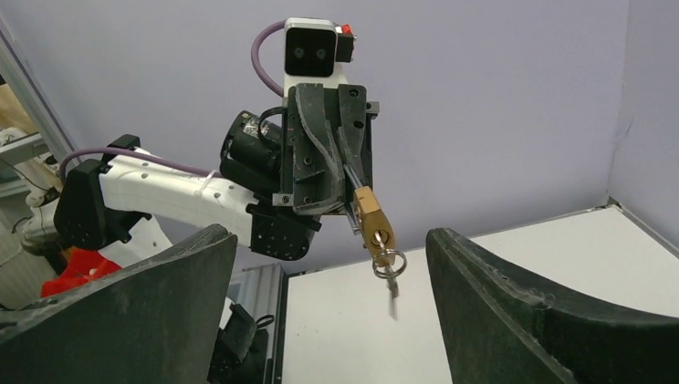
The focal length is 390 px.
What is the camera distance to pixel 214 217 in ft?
1.387

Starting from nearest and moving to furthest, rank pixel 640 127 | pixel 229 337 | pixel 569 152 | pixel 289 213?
pixel 289 213, pixel 229 337, pixel 640 127, pixel 569 152

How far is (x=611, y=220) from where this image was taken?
0.785m

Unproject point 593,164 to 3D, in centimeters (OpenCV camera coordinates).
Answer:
(53.3, -5.8, 82.3)

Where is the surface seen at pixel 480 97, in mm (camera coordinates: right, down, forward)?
(263, -177, 732)

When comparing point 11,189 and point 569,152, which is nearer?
point 569,152

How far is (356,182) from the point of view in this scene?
232mm

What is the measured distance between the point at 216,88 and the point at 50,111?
295 millimetres

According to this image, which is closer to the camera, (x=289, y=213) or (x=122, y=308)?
(x=122, y=308)

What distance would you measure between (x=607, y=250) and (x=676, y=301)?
0.440 feet

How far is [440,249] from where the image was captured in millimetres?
132

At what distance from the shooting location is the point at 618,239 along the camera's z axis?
738mm

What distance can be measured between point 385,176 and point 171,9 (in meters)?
0.483

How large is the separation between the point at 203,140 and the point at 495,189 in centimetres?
60.1

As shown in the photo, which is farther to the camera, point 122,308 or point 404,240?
point 404,240

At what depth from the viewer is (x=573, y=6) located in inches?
26.13

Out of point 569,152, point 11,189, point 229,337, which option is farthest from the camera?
point 11,189

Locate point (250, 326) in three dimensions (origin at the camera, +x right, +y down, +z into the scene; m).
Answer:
(-0.139, 0.209, 0.615)

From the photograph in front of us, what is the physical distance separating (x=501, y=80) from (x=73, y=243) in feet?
2.355

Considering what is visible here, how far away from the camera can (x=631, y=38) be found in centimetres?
68.4

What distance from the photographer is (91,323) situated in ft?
0.209

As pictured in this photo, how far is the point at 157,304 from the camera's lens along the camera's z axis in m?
0.086

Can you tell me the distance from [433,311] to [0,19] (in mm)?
855
